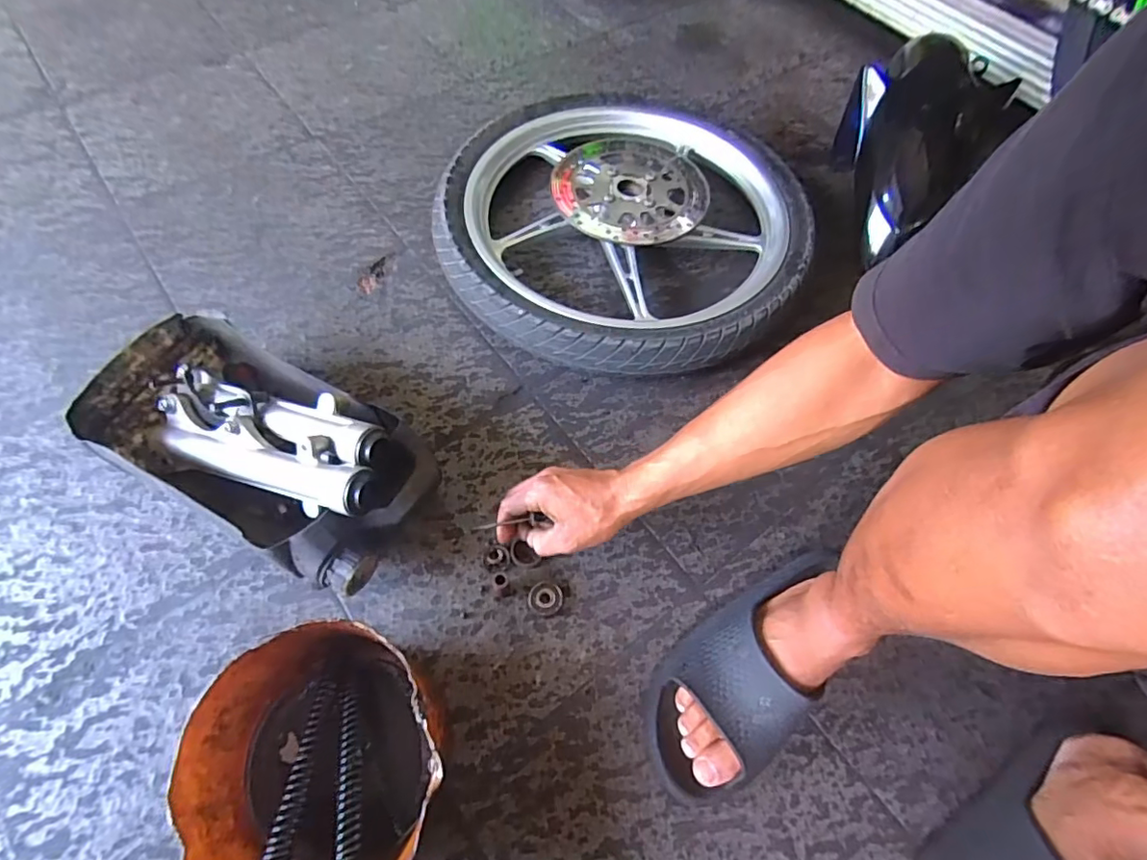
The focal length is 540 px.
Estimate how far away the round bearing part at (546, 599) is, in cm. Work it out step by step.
Endpoints: (527, 599), (564, 599)
True size ≈ 3.8 cm
Apparent size = 564 - 527 = 37 px
Distance from the camera = focal length × true size / apparent size = 540 × 3.8 / 37 = 55.5 cm
